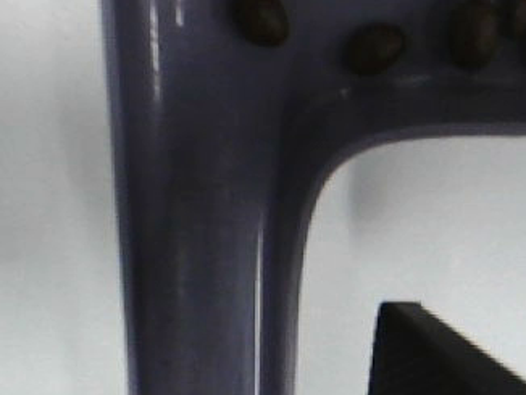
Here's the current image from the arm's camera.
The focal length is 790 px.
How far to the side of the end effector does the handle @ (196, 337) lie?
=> Right: 9 millimeters.
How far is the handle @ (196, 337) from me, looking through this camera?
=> About 149 millimeters.
